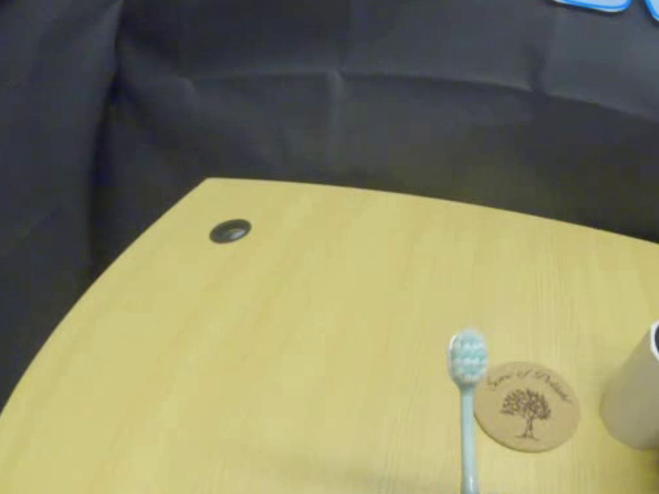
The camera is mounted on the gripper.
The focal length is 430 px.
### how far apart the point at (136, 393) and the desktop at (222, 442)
about 12.2 centimetres

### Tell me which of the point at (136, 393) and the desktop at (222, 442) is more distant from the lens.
the point at (136, 393)

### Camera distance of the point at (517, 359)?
about 36.1 centimetres

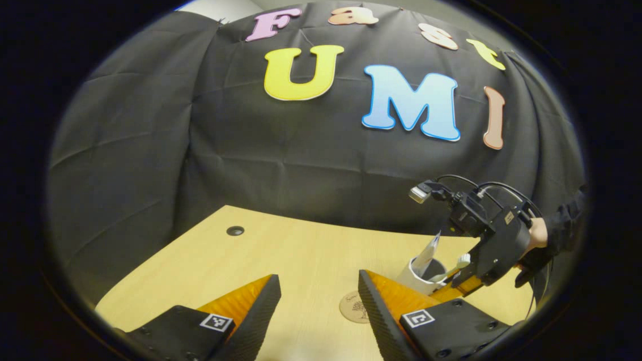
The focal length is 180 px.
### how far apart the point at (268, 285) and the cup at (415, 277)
about 29.9 centimetres

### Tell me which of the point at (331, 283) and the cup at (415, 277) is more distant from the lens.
the point at (331, 283)

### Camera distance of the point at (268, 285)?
about 11.0 centimetres

